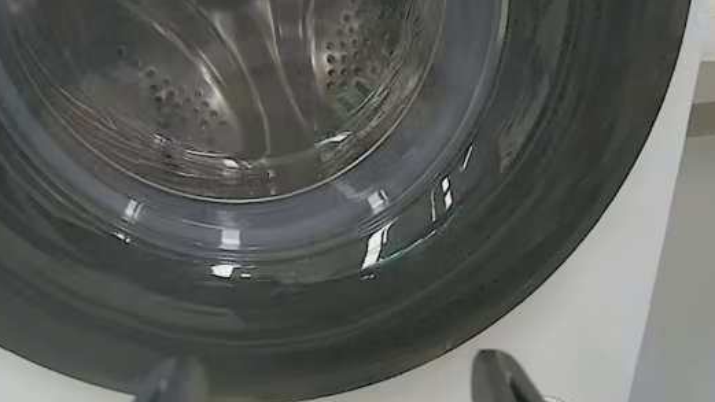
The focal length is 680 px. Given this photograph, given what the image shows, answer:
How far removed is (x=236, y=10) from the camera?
41.1cm

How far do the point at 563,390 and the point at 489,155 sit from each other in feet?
0.82

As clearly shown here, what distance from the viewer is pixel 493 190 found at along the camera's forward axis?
423 millimetres

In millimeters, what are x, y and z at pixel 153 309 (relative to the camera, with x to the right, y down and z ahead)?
(-126, 68, 413)

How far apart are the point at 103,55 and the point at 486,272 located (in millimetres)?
265

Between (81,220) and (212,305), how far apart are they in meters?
0.09

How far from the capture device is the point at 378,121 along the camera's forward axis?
1.477 feet

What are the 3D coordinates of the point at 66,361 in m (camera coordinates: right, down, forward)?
(-0.178, 0.099, 0.407)

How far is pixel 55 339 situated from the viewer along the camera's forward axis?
40.1 cm

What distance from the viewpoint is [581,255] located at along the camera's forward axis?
0.50 meters

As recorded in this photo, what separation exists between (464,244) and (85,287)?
233 millimetres

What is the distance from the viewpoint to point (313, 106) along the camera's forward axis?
44.5cm

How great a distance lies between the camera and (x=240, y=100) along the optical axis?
435mm

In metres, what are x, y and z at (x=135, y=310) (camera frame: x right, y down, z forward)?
(-0.136, 0.068, 0.410)

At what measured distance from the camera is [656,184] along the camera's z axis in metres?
0.48

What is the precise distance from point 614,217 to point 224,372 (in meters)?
0.29

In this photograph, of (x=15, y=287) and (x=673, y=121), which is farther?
(x=673, y=121)

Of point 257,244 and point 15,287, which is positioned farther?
point 257,244

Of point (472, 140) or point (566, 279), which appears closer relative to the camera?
point (472, 140)

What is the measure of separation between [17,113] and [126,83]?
63mm

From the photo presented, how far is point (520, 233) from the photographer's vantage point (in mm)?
425
